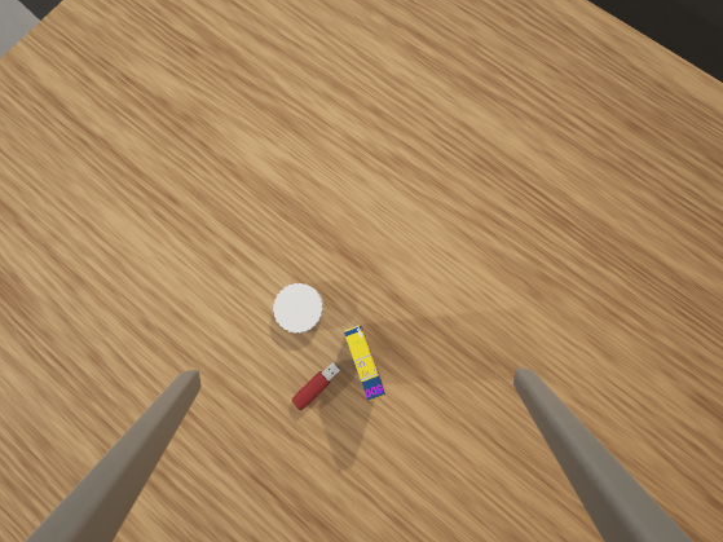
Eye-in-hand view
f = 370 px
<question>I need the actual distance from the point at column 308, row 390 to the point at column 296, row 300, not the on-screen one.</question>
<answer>Approximately 0.066 m</answer>
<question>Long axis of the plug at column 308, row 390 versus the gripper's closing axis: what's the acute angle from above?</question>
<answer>Approximately 43 deg</answer>
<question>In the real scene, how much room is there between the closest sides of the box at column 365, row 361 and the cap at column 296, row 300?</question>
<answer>Approximately 0.022 m</answer>
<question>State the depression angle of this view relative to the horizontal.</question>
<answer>Approximately 82 deg</answer>
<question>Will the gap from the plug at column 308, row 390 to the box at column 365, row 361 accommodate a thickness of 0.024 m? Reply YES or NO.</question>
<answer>NO</answer>
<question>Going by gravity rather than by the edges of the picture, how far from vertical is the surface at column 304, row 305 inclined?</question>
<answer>Approximately 90 deg</answer>
